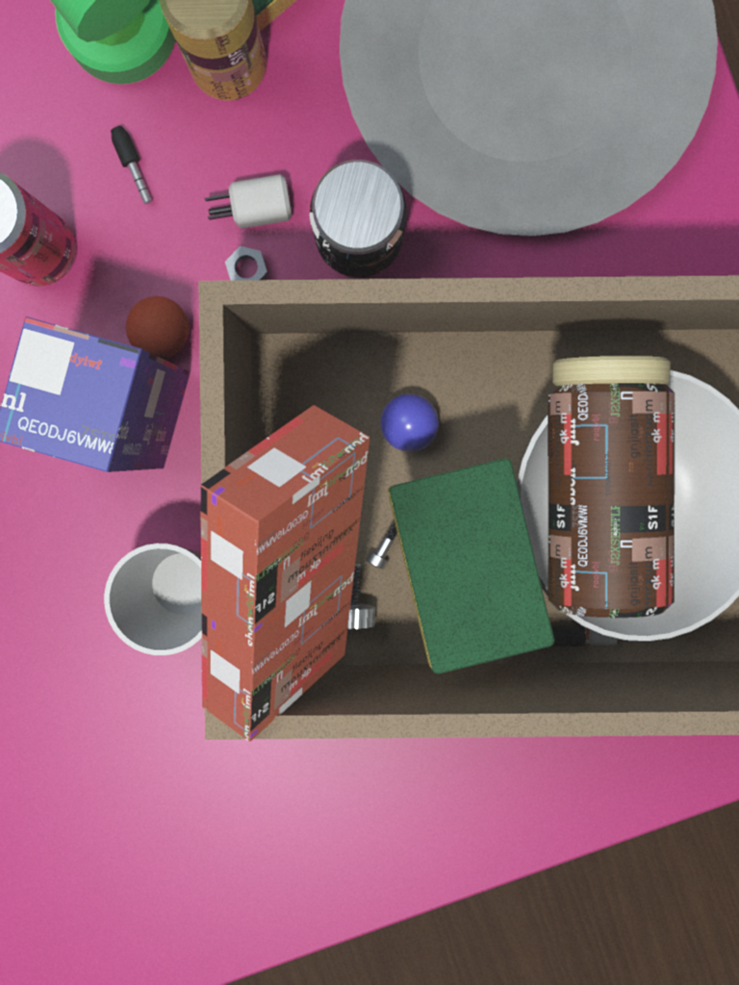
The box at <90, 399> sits 26.5 in from the camera.
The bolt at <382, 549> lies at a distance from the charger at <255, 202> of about 9.9 in.
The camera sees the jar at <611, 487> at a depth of 26.9 in.
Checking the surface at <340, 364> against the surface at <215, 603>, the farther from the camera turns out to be the surface at <340, 364>.
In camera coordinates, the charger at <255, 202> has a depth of 32.5 in.
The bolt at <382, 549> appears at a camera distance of 33.4 in.
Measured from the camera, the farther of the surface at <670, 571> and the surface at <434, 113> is the surface at <434, 113>.
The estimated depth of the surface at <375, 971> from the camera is 67.0 in.
